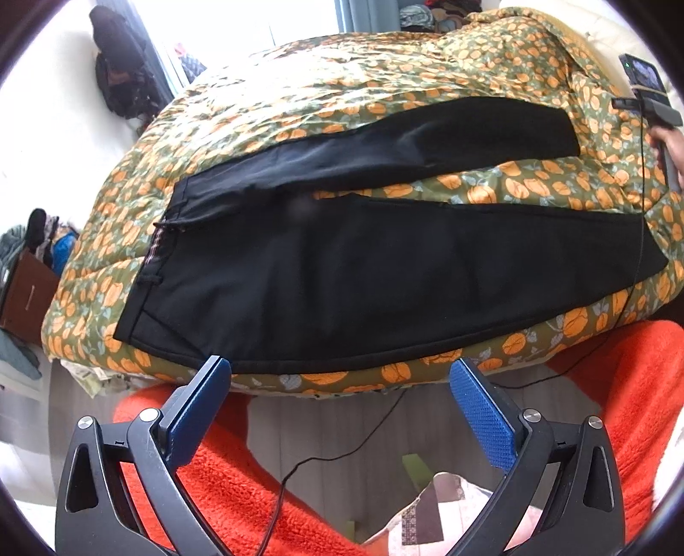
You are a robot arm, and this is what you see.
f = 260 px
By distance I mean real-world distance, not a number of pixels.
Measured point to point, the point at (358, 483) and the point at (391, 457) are one hundred sixteen millimetres apart.
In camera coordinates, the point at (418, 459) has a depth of five hundred eleven millimetres.
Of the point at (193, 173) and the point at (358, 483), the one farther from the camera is the point at (358, 483).
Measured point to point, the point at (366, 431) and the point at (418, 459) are one hundred sixty-three millimetres apart.
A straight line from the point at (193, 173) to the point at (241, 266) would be three hundred thirty millimetres long.
